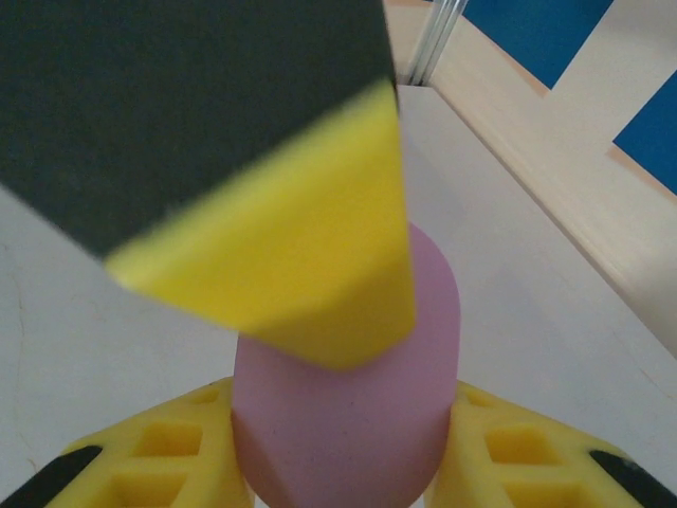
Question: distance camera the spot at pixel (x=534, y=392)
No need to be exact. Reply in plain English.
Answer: The depth is 16 inches.

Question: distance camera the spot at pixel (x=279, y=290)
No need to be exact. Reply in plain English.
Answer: The depth is 2 inches.

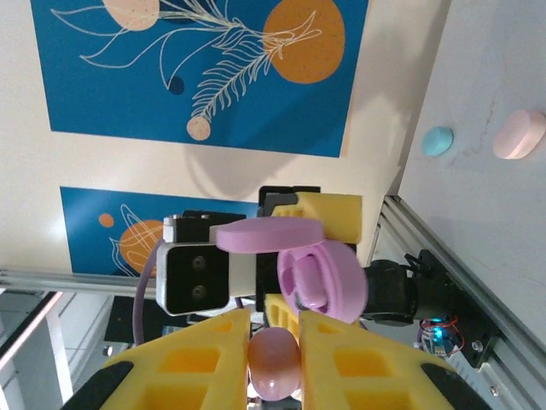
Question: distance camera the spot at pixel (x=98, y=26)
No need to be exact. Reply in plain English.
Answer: The depth is 24 inches.

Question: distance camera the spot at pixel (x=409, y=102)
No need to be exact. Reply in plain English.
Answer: The depth is 27 inches.

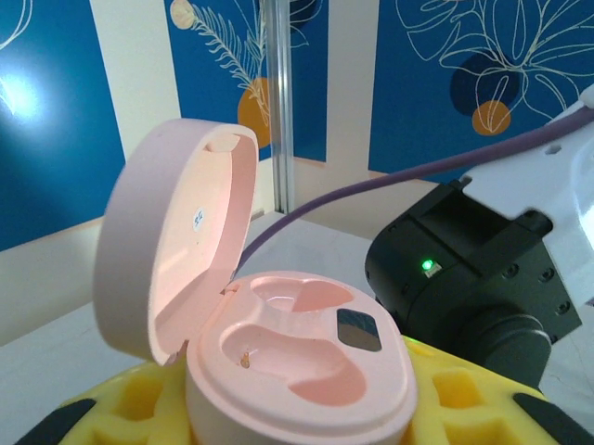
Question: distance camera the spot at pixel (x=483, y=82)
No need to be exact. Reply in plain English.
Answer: The depth is 24 inches.

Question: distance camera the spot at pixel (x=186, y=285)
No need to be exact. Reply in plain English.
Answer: The depth is 3 inches.

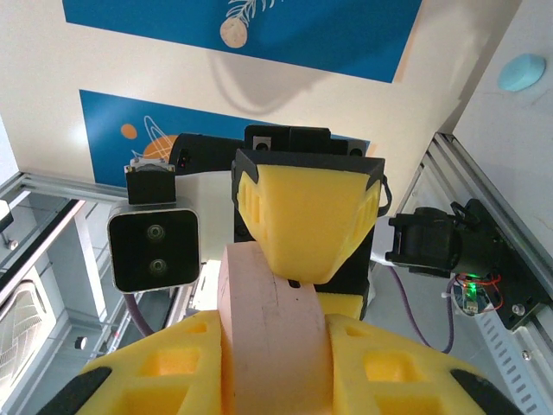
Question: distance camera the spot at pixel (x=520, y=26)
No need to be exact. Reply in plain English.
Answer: The depth is 20 inches.

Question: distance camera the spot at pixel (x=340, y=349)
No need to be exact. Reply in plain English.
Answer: The depth is 3 inches.

